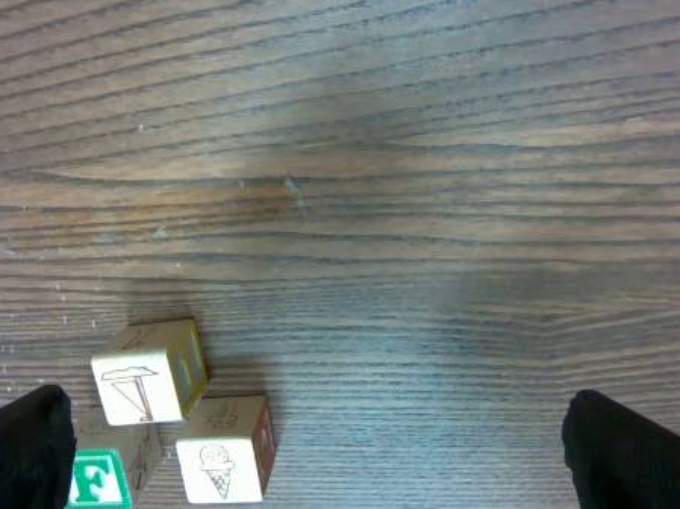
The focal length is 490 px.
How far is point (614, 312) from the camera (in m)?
0.190
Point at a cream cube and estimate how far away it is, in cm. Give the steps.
Position in the image: (147, 365)
Endpoints: (96, 379), (204, 367)
Span in pixels = sqrt((204 - 96)^2 + (379 - 367)^2) = 109 px
Real span: about 4.1 cm
Depth = focal length * real span / span in pixels = 490 * 4.1 / 109 = 18.4 cm
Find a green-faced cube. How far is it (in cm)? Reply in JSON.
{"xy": [117, 450], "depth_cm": 19.0}
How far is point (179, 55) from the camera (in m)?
0.181
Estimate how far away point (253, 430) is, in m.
0.189
